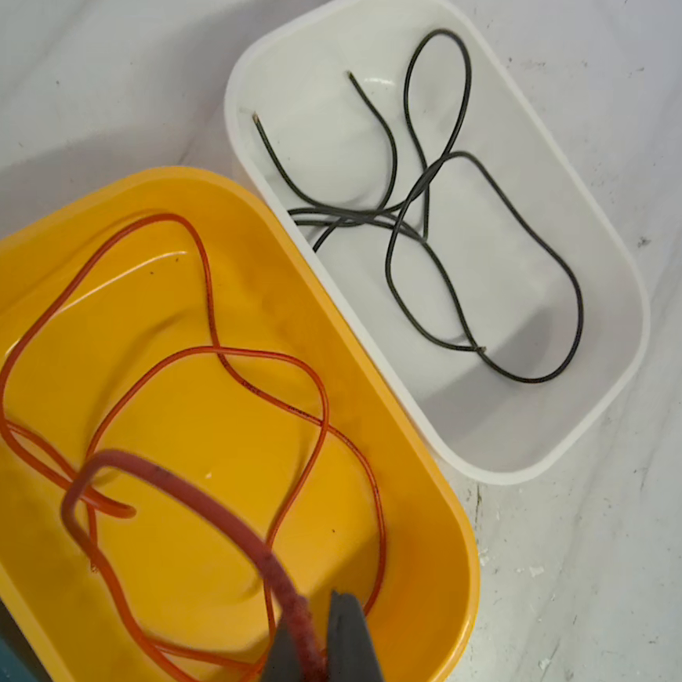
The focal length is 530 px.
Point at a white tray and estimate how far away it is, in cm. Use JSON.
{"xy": [282, 71], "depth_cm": 29.0}
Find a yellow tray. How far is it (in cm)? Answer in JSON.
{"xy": [198, 424], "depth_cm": 27.7}
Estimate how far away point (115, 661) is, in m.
0.225
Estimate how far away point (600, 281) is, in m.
0.314
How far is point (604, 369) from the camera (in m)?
0.299
